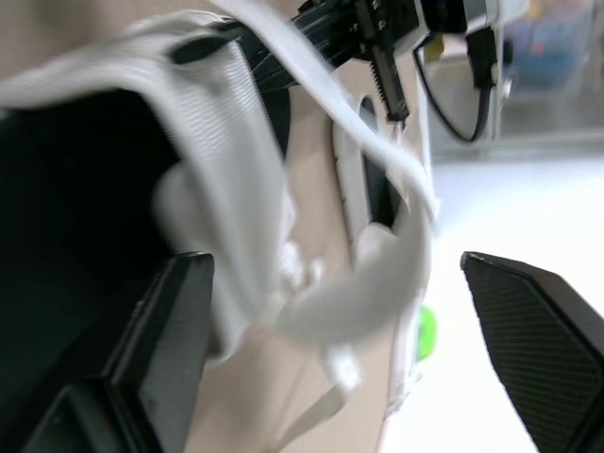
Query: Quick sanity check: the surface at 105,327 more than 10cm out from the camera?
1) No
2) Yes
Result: 1
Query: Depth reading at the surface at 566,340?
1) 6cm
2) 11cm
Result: 1
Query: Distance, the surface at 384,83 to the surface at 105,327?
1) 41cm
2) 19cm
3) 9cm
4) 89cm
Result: 2
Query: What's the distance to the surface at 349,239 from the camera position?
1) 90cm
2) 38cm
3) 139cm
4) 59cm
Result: 2
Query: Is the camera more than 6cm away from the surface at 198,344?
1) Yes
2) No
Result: 1
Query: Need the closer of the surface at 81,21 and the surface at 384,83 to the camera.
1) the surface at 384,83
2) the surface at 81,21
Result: 2
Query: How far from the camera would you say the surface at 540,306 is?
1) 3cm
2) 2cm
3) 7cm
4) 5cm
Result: 3
